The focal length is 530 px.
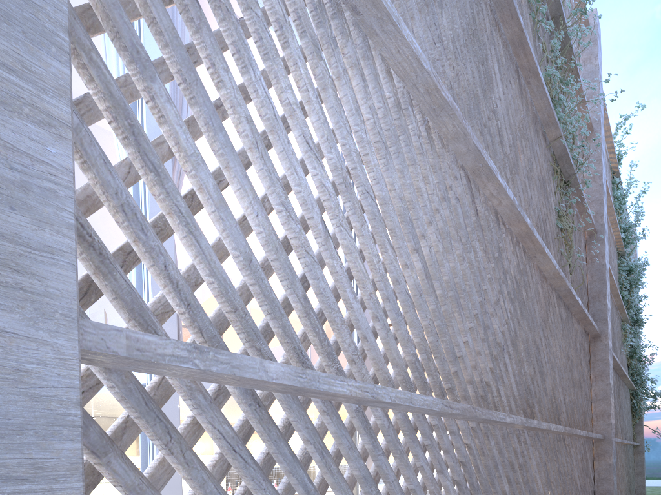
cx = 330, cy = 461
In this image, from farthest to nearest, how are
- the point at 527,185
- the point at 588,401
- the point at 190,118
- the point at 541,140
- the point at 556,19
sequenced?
the point at 588,401, the point at 556,19, the point at 541,140, the point at 527,185, the point at 190,118

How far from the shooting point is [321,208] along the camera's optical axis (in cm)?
109

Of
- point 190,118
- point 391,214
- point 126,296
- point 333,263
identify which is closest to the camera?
point 126,296

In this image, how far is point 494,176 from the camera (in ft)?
5.59

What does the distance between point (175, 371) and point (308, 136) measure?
0.61 metres

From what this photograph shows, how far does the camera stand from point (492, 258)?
196 centimetres

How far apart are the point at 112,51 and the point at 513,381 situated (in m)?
3.15

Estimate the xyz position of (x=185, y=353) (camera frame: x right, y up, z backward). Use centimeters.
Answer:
(-16, 12, -59)

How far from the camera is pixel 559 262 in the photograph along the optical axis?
10.2ft

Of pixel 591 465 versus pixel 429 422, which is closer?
pixel 429 422

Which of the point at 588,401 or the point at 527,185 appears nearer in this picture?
the point at 527,185

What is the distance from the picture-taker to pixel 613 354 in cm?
486

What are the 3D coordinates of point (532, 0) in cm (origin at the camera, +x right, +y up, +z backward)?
(99, 226, -260)

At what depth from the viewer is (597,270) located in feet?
13.3

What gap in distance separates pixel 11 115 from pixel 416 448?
1.06 meters

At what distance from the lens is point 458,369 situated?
5.26ft

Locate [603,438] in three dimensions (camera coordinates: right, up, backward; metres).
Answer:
(2.04, 0.17, -3.97)

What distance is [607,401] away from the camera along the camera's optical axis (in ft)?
13.3

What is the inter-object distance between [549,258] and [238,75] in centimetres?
307

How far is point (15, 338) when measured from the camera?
0.39 meters

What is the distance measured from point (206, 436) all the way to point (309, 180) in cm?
289

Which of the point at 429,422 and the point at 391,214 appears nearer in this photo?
the point at 391,214

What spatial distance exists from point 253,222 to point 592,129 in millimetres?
4398
